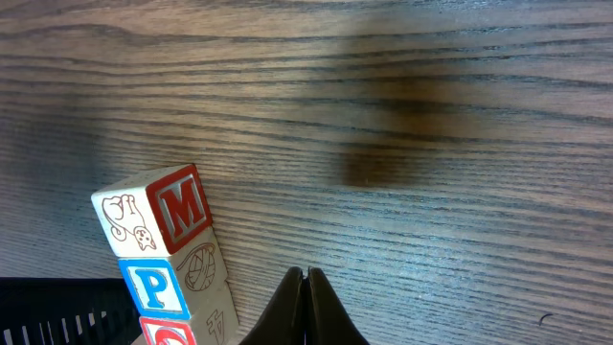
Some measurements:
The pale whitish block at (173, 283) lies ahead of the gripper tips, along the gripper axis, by 2 centimetres.
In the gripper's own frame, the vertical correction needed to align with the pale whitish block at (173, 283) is 2 centimetres down.
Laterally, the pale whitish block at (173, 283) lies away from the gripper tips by 5 centimetres to the left.
